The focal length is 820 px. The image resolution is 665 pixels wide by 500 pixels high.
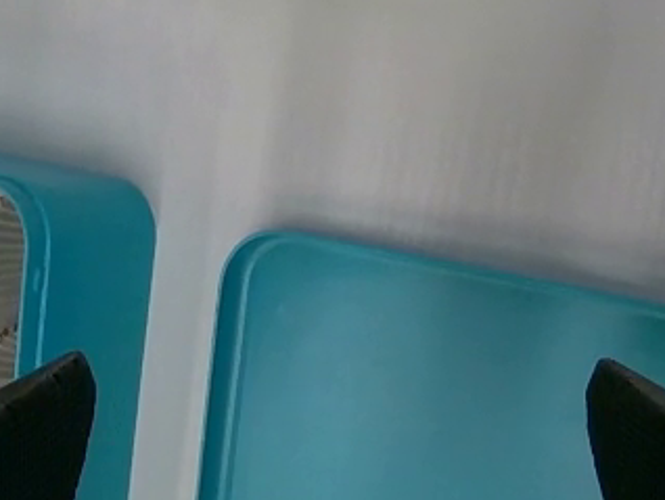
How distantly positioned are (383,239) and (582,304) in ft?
0.22

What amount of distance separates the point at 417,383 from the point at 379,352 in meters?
0.02

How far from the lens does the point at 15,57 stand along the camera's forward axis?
34.9cm

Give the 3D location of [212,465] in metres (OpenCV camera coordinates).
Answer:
(-0.045, 0.081, 0.305)

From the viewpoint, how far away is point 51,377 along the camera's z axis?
13.3 cm

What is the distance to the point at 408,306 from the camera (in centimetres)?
26.6

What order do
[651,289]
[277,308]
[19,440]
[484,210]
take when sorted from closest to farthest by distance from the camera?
[19,440] → [651,289] → [484,210] → [277,308]

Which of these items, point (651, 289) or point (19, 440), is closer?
point (19, 440)

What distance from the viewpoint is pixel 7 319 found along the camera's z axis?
31.8cm

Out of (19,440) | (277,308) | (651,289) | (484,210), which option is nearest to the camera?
(19,440)

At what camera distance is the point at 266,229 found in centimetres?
29.2

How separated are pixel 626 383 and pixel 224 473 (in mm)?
207

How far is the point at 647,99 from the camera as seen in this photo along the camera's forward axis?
0.23 metres

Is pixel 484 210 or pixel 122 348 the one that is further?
pixel 122 348

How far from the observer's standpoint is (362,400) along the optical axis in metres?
0.28

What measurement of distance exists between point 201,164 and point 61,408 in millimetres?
179

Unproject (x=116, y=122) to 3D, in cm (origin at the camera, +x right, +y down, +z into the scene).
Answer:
(-8.4, -5.0, 32.4)

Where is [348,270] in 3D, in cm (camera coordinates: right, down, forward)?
(0.5, 0.7, 27.6)

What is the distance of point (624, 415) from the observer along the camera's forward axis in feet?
0.42

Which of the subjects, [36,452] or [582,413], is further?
[582,413]

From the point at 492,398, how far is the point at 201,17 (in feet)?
0.56

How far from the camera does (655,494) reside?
115 millimetres

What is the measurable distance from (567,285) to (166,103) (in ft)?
0.54
